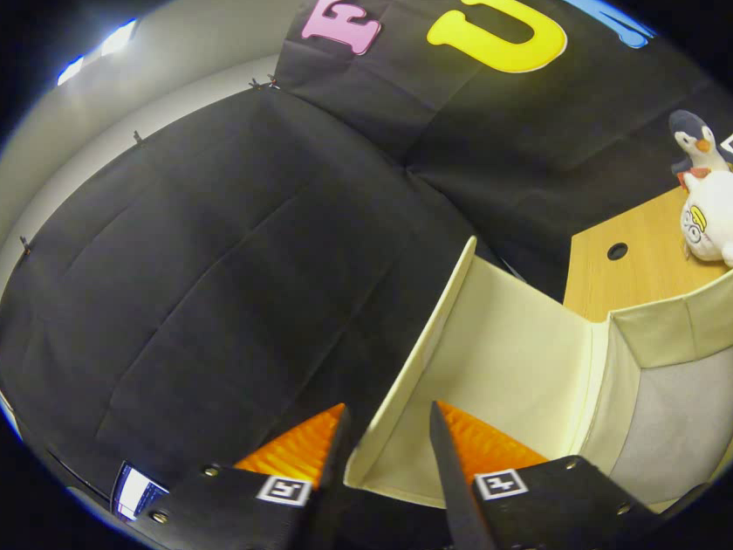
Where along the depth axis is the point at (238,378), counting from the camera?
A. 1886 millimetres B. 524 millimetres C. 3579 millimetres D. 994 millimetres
B.
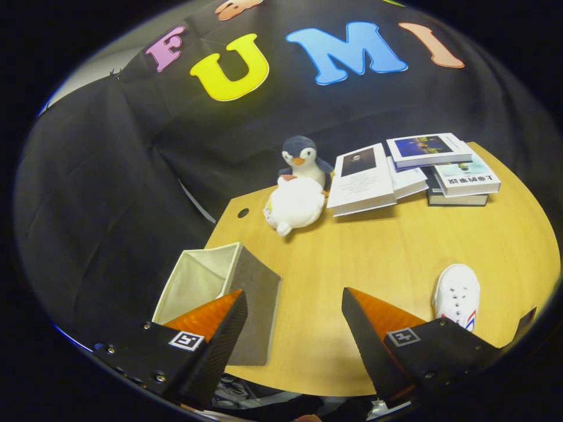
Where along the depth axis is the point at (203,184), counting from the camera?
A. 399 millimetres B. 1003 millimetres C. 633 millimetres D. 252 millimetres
B.
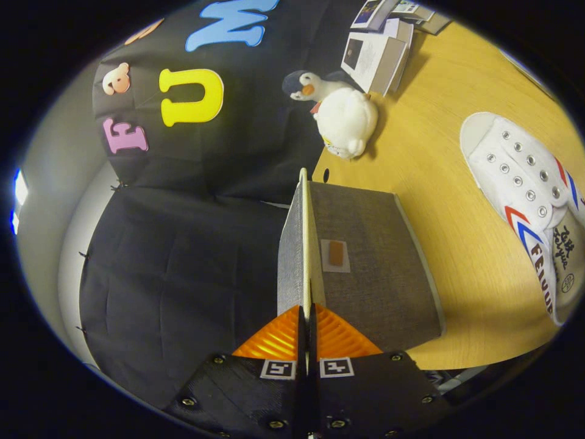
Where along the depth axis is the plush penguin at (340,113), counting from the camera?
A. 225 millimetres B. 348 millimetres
B.
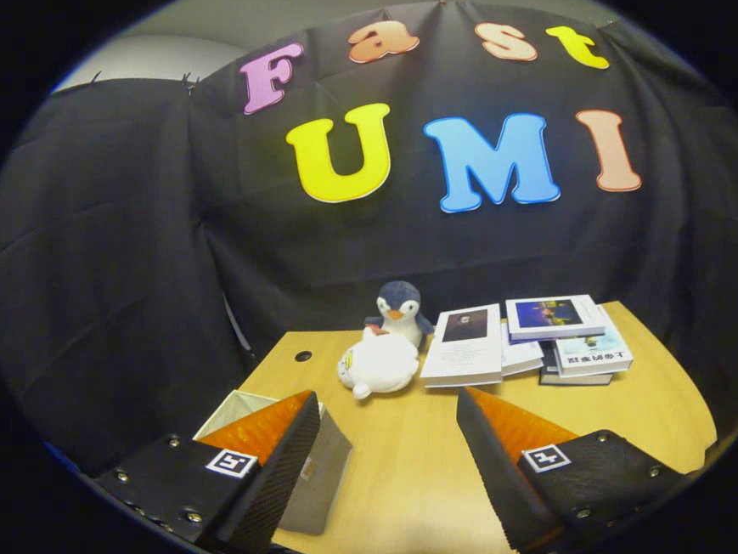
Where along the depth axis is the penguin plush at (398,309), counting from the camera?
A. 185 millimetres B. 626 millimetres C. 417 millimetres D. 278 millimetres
B.
